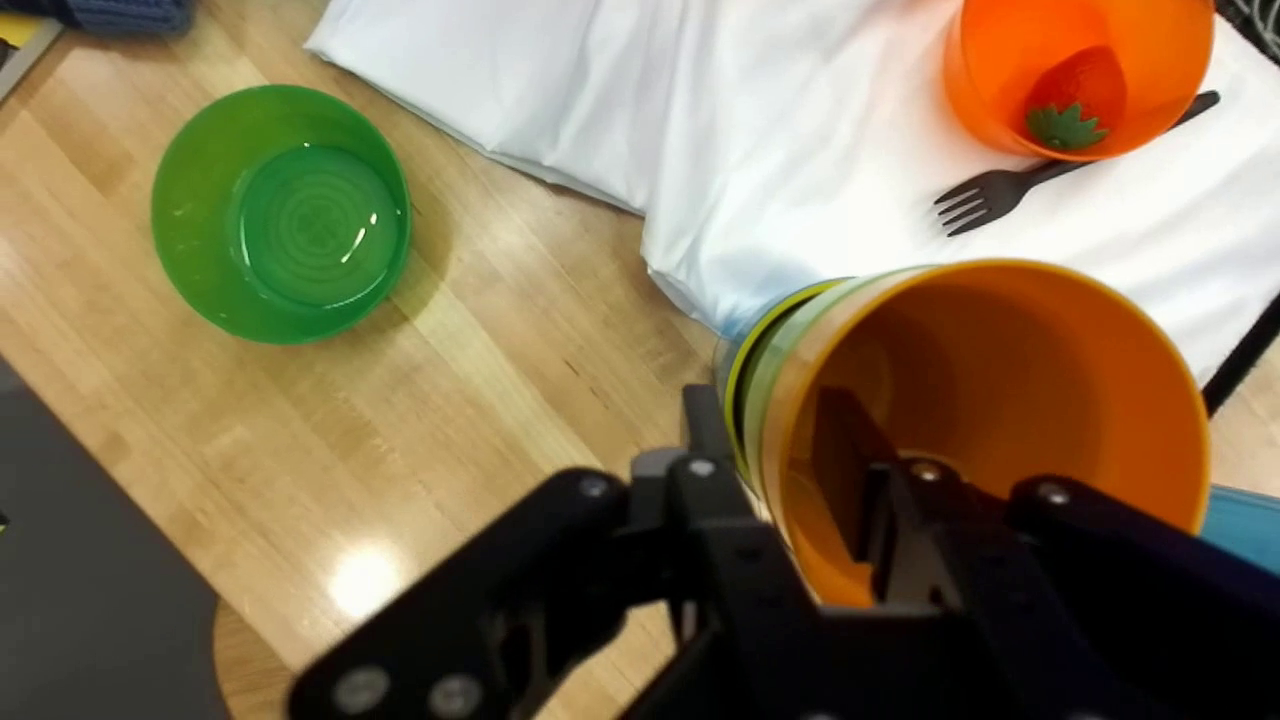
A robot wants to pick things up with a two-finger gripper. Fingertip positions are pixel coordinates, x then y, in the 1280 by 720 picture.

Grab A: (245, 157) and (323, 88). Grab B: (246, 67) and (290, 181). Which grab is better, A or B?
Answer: B

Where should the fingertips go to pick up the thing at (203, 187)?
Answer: [[323, 152], [339, 83]]

